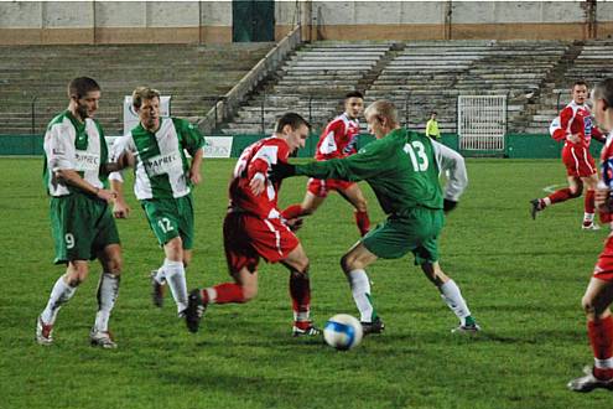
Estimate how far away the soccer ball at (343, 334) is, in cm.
1410.2
